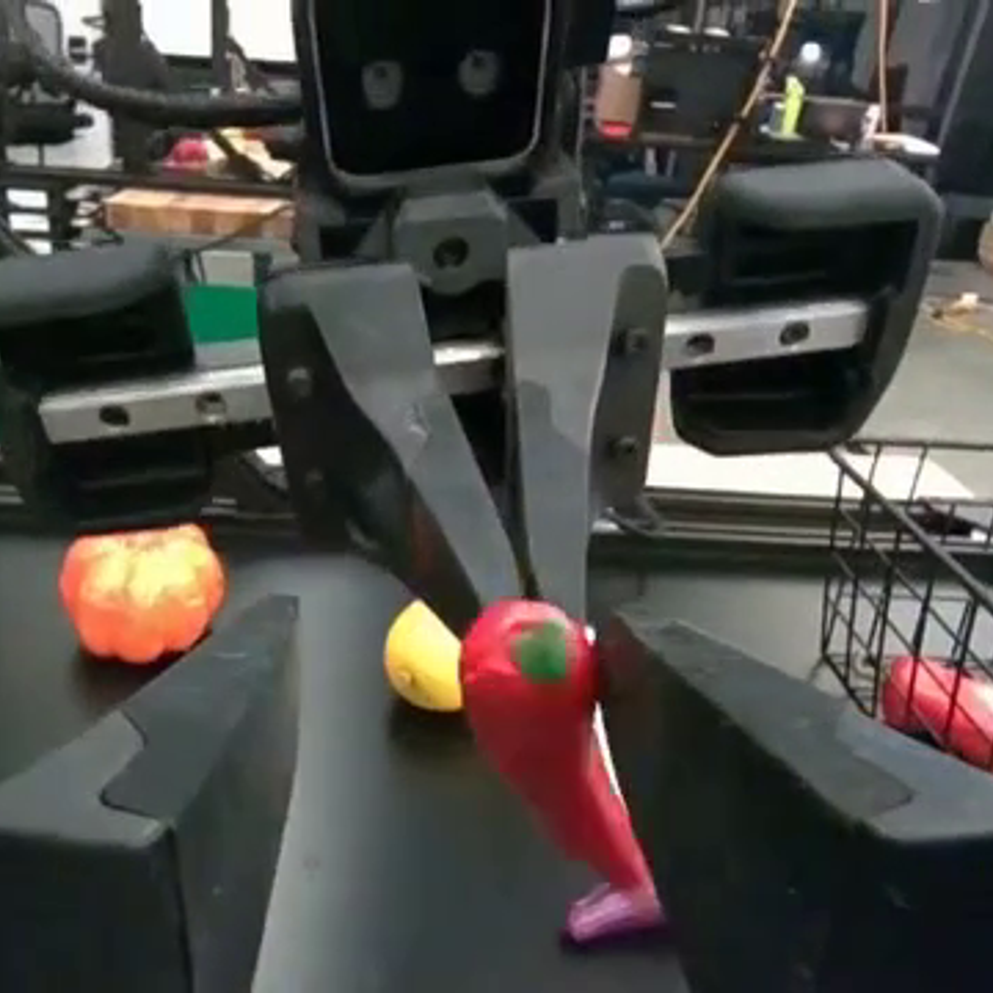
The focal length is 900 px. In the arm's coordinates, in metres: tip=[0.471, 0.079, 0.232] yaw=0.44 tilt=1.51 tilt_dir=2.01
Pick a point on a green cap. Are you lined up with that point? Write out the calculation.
Green cap: at (530, 657)
Spot straight below the gripper: (472, 644)
Offset right in the image ≈ 0.006 m
Offset up in the image ≈ -0.009 m
Image right, in the arm's axes = (cos(yaw), sin(yaw)) = (cos(0.44), sin(0.44)) = (0.905, 0.426)
Image up, in the arm's axes = (-sin(yaw), cos(yaw)) = (-0.426, 0.905)
Move = offset right × image right + offset up × image up = 0.006 × (0.905, 0.426) + (-0.009) × (-0.426, 0.905) = (0.009, -0.006) m
Target = tip + move = (0.471, 0.079) + (0.009, -0.006) = (0.480, 0.073) m
Length of the move = √(0.009² + (-0.006)²) = 0.011 m
Lined up (within 0.02 m)? 0.011 < 0.02, so yes
